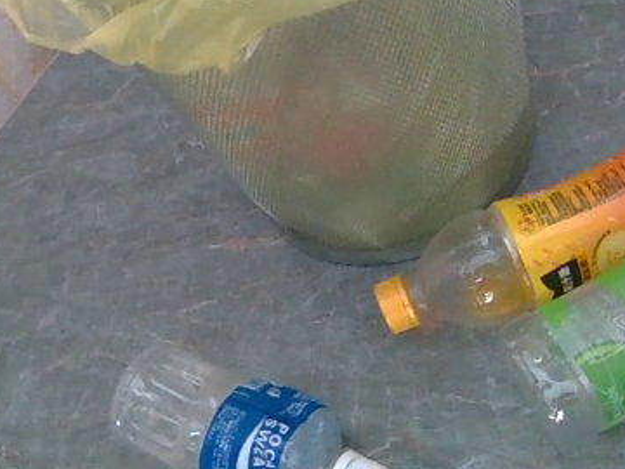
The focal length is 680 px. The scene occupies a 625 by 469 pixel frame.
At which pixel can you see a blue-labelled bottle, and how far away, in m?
[252,440], 0.350 m

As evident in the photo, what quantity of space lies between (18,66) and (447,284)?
687 millimetres

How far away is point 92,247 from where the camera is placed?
1.875 feet

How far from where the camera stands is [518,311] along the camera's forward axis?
14.45 inches

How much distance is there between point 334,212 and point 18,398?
282 mm

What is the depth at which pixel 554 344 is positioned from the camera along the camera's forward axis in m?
0.324

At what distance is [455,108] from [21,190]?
0.472m

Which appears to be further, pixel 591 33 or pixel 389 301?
pixel 591 33

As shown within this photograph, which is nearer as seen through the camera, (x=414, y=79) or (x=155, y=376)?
(x=414, y=79)

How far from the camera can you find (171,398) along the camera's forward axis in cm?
38.8

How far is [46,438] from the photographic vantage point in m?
0.477

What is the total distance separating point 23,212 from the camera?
63.7 centimetres

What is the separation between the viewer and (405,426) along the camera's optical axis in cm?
39.0

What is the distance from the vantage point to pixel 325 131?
0.333 m

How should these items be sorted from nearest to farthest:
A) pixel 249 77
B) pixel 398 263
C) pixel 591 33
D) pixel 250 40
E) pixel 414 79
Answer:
pixel 250 40, pixel 249 77, pixel 414 79, pixel 398 263, pixel 591 33

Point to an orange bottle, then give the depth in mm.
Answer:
(589, 233), 353 mm

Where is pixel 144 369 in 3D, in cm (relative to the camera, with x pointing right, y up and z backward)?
(-9.7, -7.7, -40.2)

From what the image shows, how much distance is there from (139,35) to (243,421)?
199mm

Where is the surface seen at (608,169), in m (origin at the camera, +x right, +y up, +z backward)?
(0.159, 0.035, -0.364)
